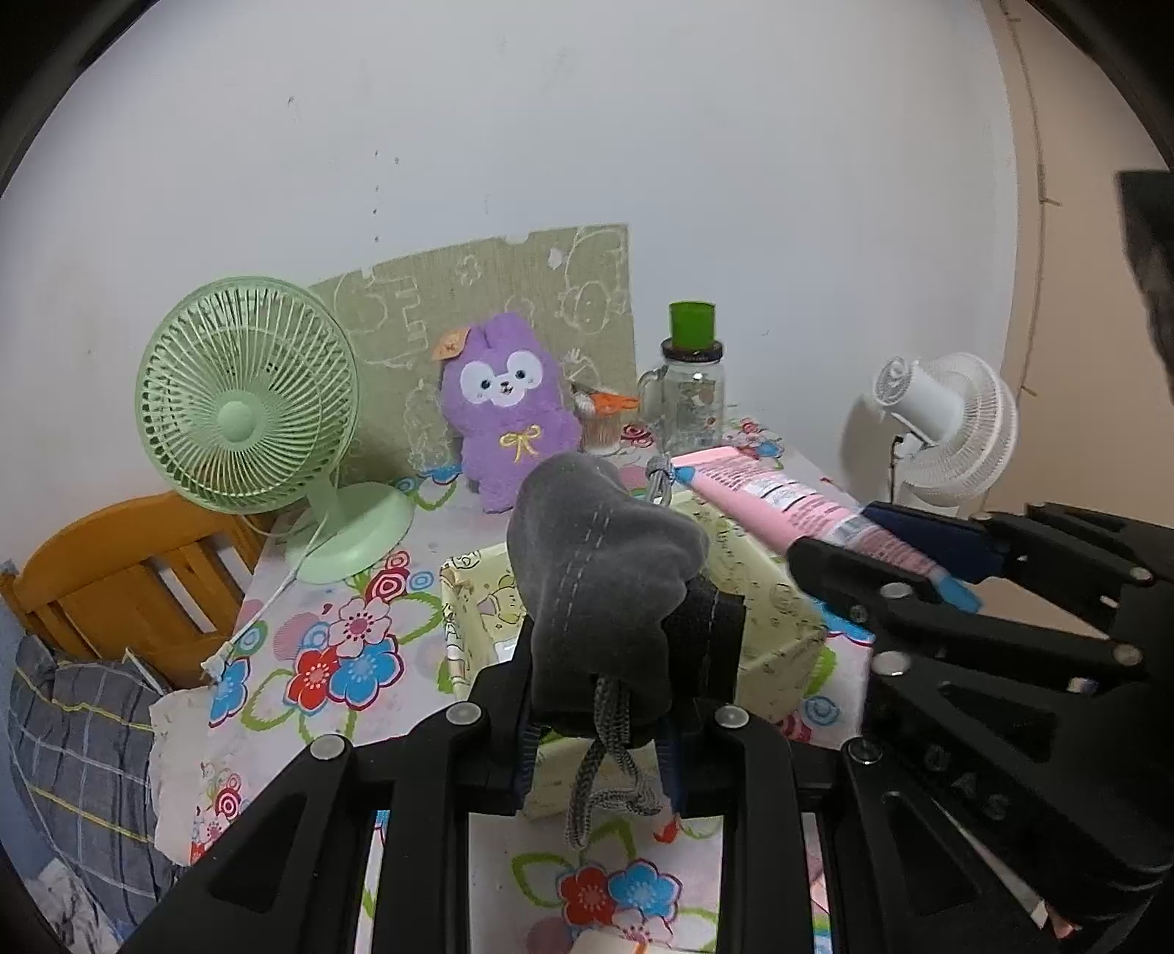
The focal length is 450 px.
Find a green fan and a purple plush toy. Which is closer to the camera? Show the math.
Green fan: at (246, 395), depth ≈ 26.6 cm
Purple plush toy: at (499, 385), depth ≈ 46.7 cm
Comparison: 26.6 < 46.7
Answer: green fan
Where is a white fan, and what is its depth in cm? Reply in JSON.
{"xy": [960, 412], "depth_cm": 56.3}
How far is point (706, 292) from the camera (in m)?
0.564
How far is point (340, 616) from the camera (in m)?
0.386
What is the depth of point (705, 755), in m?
0.074
